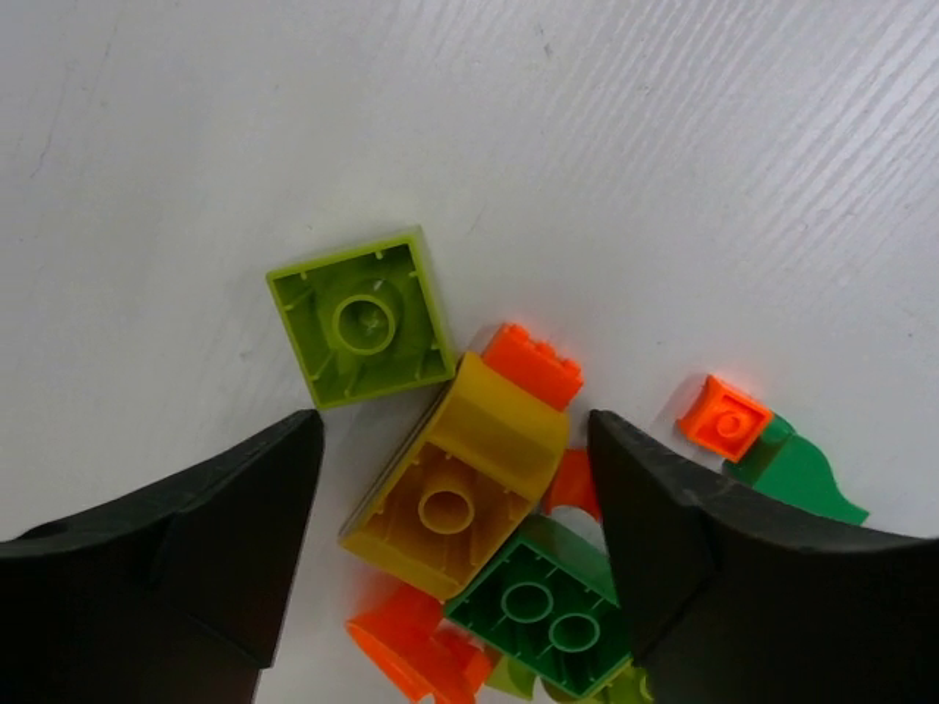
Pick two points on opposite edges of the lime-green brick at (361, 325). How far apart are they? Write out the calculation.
Actual size ~ 3.2 cm
Edges: (293, 346), (436, 302)
Apparent size = sqrt((436 - 293)**2 + (346 - 302)**2) = 150 px
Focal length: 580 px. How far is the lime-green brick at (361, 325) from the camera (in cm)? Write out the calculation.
Distance = focal length * actual size / apparent size = 580 * 3.2 / 150 = 12.4 cm
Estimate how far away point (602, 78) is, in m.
0.123
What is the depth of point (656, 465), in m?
0.102
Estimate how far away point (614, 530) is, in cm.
12.5
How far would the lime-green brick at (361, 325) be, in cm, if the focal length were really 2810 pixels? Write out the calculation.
Distance = focal length * actual size / apparent size = 2810 * 3.2 / 150 = 59.9 cm
